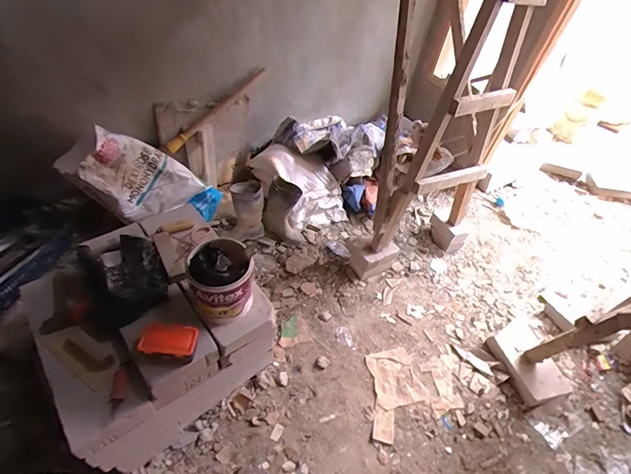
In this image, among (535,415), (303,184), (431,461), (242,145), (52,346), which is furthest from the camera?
(242,145)

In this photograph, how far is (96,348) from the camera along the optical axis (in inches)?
44.19

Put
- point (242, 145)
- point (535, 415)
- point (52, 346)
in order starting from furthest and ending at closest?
point (242, 145), point (535, 415), point (52, 346)

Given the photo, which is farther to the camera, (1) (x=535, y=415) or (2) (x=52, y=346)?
(1) (x=535, y=415)

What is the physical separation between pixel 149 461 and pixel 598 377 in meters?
1.890

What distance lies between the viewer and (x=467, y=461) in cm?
139.1

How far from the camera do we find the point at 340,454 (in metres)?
1.356

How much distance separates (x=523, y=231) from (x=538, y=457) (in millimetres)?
1311

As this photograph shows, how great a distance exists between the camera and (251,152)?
2.311 m

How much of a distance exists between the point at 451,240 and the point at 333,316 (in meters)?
0.821

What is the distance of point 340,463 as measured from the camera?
1336mm

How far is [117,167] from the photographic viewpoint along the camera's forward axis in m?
1.655

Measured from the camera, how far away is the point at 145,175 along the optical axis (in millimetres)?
1758

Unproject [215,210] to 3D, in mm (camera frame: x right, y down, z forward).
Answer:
(-526, -140, 1969)

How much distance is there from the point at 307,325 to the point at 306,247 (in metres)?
0.476

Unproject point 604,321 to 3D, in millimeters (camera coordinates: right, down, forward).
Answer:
(1013, 297, 1314)

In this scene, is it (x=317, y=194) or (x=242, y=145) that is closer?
(x=317, y=194)

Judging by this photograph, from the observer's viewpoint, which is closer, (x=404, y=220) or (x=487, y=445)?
(x=487, y=445)

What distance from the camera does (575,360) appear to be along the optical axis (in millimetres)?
1701

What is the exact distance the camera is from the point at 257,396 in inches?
57.68

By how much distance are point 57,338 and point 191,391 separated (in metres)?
0.443

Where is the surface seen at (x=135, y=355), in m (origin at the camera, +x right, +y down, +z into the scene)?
(-0.493, 0.324, 1.028)

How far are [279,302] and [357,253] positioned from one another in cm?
45.3
